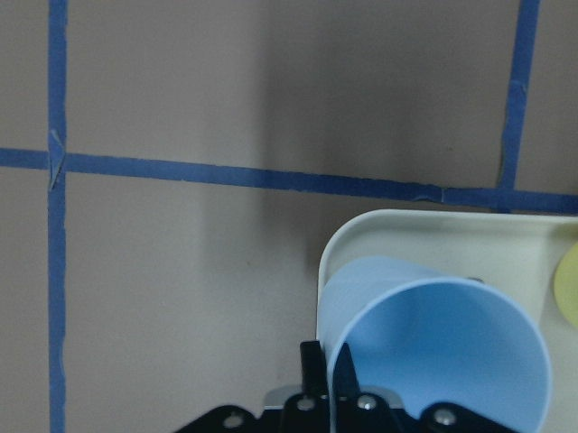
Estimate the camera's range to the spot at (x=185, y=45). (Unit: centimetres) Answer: roughly 21.9cm
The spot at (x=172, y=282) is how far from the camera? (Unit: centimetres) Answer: roughly 23.6cm
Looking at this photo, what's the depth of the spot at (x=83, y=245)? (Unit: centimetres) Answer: roughly 23.6cm
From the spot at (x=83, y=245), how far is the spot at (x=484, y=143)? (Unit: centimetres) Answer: roughly 22.5cm
